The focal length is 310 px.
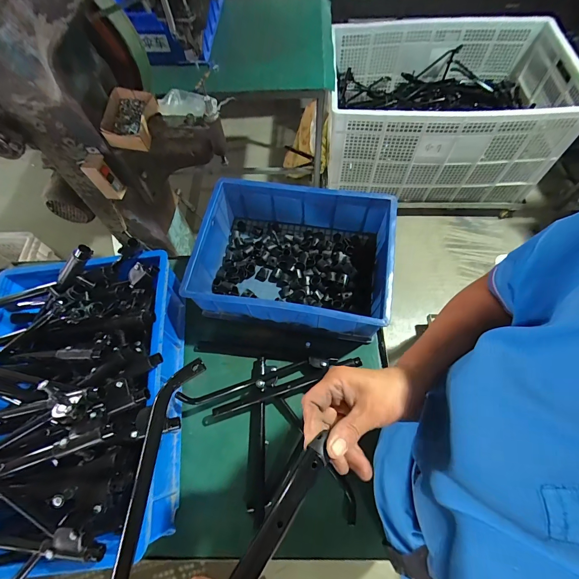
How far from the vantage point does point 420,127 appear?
1231 mm

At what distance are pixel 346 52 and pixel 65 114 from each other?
150.2 centimetres

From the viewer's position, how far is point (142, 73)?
0.981 metres

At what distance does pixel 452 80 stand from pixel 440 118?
561mm

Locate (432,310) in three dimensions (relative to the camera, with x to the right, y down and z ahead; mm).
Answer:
(693, 100, 1526)

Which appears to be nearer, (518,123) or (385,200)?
(385,200)

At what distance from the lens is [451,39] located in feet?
4.475

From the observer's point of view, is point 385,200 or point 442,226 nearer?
point 385,200

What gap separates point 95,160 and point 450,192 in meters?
1.517

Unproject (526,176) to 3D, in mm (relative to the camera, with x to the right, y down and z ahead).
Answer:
(1080, -515, 1437)

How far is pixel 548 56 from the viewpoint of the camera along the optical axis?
54.18 inches

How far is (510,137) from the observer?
1.241 metres

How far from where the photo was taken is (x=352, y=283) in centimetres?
71.7

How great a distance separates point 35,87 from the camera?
0.682 meters

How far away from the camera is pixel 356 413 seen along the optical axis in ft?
0.957

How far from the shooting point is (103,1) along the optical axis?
2.655ft

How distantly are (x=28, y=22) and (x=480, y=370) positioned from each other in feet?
2.958

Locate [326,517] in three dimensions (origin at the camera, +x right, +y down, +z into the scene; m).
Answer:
(0.066, 0.408, 0.564)

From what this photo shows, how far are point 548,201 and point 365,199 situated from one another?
58.80 inches

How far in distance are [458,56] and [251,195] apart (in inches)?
55.16

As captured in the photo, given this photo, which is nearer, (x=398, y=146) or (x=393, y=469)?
(x=393, y=469)

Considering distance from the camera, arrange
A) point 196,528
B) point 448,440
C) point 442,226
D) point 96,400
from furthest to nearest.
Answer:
point 442,226 > point 196,528 > point 96,400 > point 448,440

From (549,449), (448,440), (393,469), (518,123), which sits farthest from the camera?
(518,123)
